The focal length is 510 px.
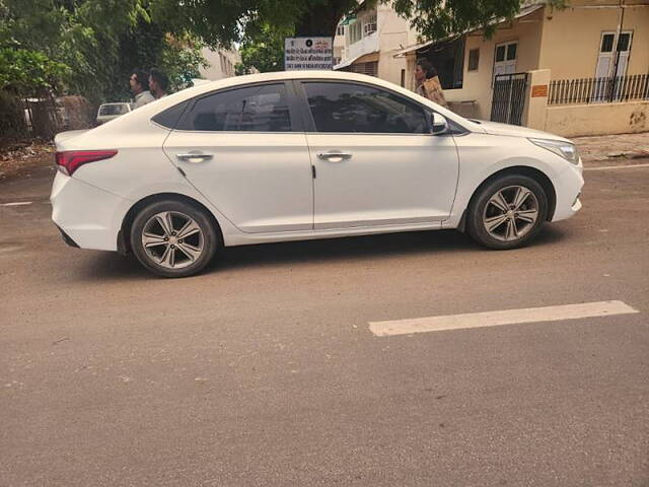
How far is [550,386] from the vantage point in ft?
8.70

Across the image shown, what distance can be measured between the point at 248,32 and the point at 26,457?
8755 millimetres

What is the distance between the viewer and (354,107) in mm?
4406

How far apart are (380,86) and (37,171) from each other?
30.0 ft

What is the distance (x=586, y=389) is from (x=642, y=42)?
15.8 metres

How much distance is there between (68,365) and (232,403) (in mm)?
1112

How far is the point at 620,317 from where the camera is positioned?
333 centimetres

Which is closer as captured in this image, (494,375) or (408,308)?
(494,375)

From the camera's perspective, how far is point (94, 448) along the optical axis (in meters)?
2.33

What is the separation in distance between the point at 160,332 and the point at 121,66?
911 inches

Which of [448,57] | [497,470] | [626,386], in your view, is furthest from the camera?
[448,57]

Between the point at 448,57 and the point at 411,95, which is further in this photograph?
the point at 448,57

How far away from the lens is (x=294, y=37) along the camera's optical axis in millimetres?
9367

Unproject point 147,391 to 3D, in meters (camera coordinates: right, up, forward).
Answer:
(-0.94, -0.79, 2.74)

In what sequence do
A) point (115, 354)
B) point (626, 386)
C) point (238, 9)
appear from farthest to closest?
point (238, 9), point (115, 354), point (626, 386)

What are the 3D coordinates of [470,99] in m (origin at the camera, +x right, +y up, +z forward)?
(5.40, 5.33, 19.05)

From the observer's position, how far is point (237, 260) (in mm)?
4789

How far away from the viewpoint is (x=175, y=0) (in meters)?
8.44

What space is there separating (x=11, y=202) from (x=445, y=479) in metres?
7.95

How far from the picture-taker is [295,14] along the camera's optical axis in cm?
785

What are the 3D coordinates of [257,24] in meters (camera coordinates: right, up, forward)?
(-1.22, 3.96, 9.30)

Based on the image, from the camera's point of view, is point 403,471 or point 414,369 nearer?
point 403,471

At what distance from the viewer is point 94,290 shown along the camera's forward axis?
13.7ft
